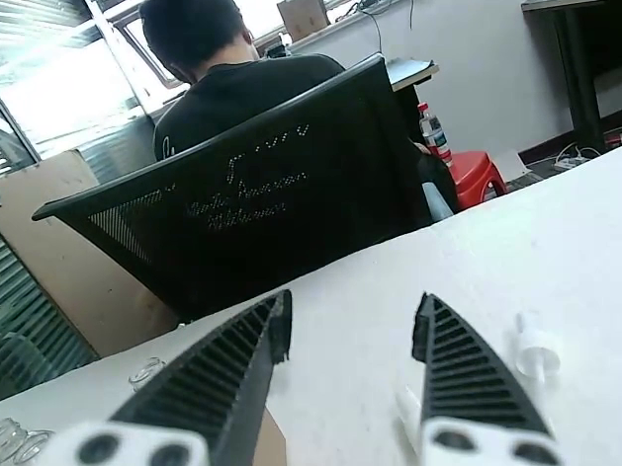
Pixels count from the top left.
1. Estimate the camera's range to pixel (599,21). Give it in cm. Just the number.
204.6
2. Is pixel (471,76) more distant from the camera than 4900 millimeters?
no
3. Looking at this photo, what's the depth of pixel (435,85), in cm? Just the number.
229.0
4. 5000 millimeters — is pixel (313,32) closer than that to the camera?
yes
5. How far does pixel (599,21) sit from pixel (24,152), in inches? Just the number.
95.8
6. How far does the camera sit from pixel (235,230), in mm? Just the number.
613
